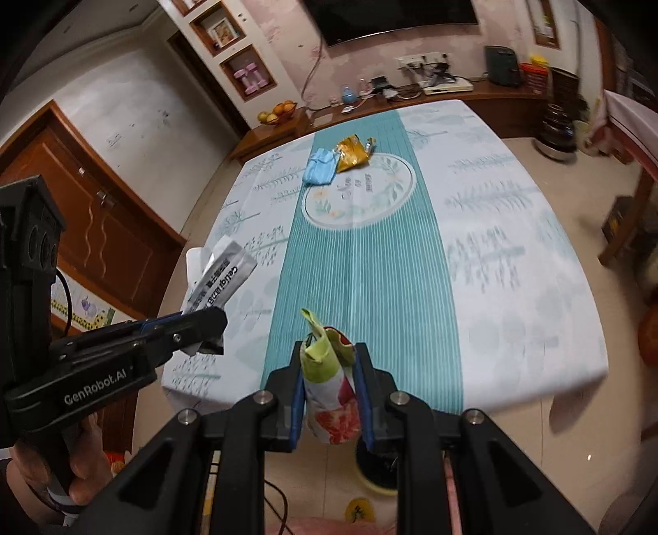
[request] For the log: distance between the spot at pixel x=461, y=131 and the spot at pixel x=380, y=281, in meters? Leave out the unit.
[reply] 0.366
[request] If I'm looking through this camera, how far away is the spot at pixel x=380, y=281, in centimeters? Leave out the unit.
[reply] 29.0
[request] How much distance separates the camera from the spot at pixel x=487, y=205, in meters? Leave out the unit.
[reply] 0.279
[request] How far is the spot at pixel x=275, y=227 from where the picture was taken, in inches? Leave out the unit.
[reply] 16.8
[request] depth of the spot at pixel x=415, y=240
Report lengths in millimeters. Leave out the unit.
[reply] 299
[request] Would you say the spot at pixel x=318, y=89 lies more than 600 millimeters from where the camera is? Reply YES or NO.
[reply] YES
